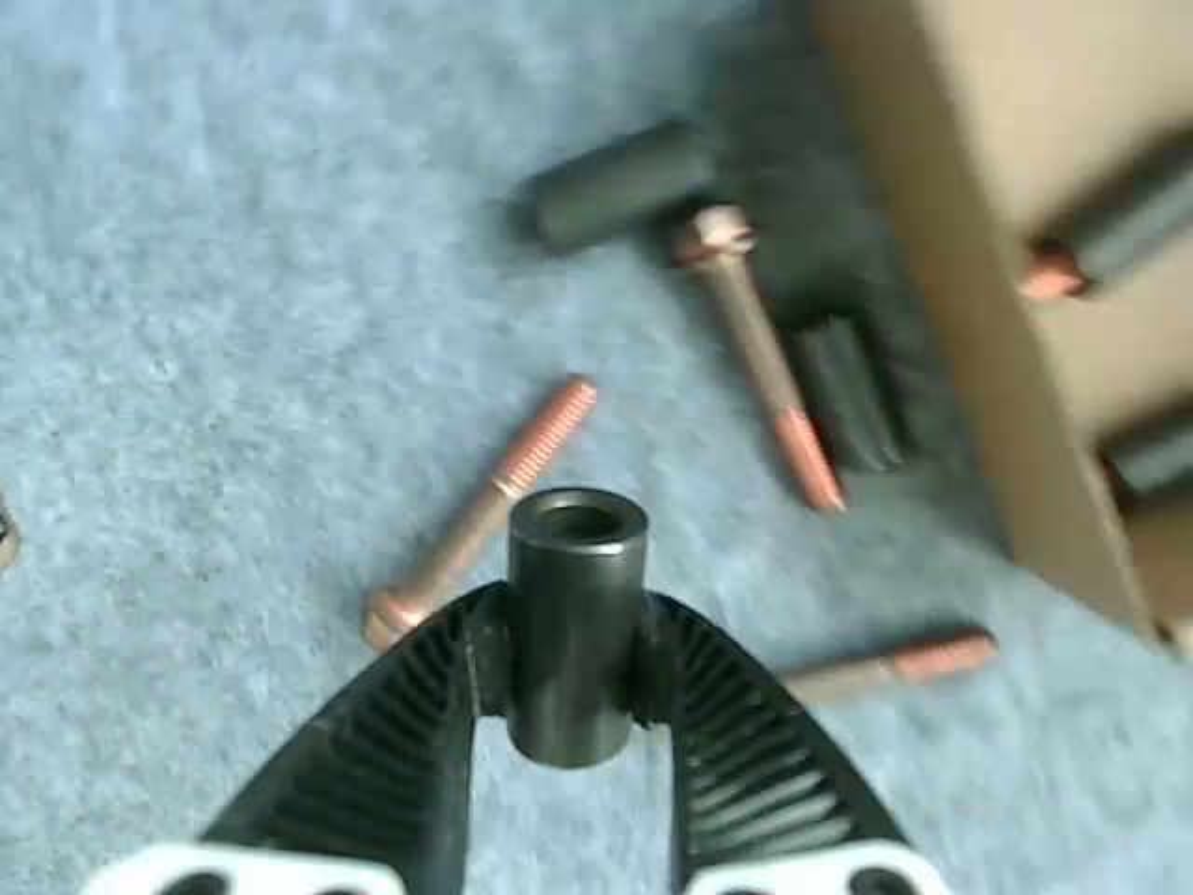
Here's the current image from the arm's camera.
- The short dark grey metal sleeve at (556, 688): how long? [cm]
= 3.8
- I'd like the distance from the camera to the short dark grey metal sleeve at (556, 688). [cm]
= 11.0
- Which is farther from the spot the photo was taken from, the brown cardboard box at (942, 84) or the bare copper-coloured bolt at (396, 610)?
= bare copper-coloured bolt
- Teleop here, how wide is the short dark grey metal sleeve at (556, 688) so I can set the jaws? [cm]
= 1.6
